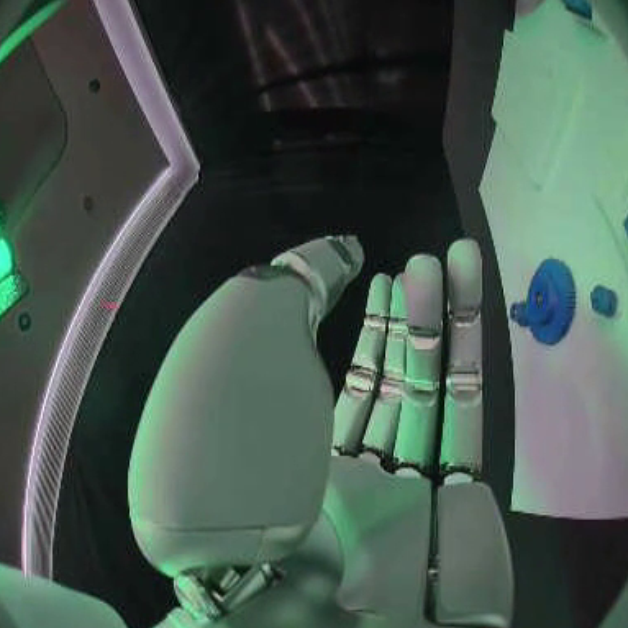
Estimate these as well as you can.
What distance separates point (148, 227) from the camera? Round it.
114 cm
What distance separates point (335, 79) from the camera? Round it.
101 cm
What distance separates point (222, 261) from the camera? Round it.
99 cm
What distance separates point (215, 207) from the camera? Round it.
121 cm
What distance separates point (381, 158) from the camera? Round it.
113 cm
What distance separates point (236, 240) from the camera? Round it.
103 cm
